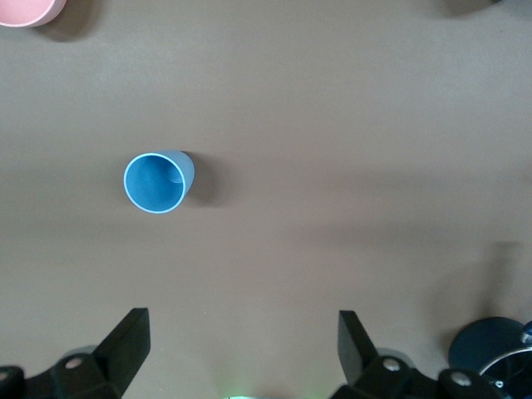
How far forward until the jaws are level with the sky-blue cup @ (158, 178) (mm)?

Approximately 331 millimeters.

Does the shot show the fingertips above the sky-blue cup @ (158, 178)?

No.

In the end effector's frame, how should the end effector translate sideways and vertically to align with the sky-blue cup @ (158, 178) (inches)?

Left: 6.0 inches, up: 2.2 inches.

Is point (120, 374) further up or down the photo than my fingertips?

Down.

